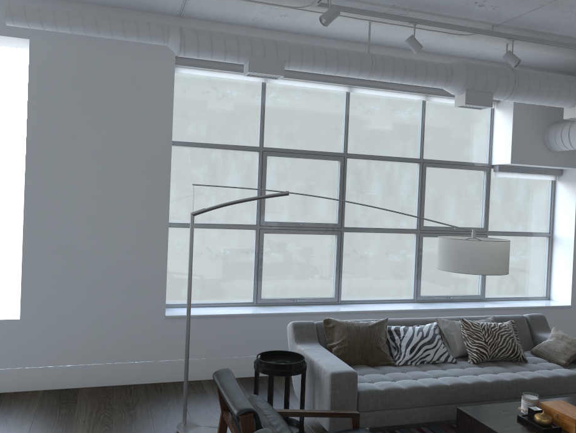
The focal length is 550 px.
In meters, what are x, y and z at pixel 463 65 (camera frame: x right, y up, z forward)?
(1.58, 1.36, 4.92)

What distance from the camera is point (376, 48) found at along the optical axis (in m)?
5.43

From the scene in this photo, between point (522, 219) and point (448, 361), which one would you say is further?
point (522, 219)

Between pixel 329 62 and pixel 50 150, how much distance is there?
95.2 inches

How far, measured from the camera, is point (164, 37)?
13.7 ft

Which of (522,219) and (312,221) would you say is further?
(522,219)

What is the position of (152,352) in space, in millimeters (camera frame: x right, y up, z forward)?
(-1191, -1194, 4889)

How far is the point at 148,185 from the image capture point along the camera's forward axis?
482cm

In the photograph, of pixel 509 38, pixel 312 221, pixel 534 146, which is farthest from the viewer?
pixel 312 221

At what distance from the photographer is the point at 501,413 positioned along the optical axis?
339 centimetres

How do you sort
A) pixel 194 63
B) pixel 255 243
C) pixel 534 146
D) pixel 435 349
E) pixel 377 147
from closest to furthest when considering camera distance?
1. pixel 435 349
2. pixel 194 63
3. pixel 255 243
4. pixel 534 146
5. pixel 377 147

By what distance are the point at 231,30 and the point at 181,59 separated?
0.53 m

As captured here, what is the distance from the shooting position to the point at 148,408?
14.2 ft

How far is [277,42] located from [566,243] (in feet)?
13.9

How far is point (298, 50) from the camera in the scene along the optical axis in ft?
14.6

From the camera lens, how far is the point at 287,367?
3792 mm

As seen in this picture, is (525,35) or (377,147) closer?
(525,35)

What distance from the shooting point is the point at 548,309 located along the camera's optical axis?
6210 millimetres

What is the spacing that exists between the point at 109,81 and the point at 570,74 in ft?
16.3

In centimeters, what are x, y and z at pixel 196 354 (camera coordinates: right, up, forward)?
(-82, -124, 501)

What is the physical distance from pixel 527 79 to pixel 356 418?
3.53m

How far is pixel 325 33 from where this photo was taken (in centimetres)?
512

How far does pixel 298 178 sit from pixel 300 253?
9.83 feet
